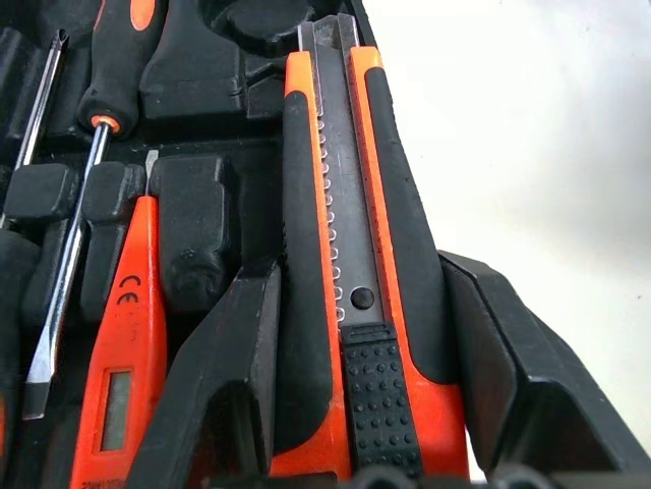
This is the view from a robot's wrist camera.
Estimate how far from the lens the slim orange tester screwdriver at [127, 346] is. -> Approx. 90 mm
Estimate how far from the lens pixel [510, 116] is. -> Approx. 159 mm
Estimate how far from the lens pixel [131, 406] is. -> Approx. 83 mm
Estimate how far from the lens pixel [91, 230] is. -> Approx. 116 mm
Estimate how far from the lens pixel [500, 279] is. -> Approx. 78 mm
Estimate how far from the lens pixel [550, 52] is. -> Approx. 176 mm
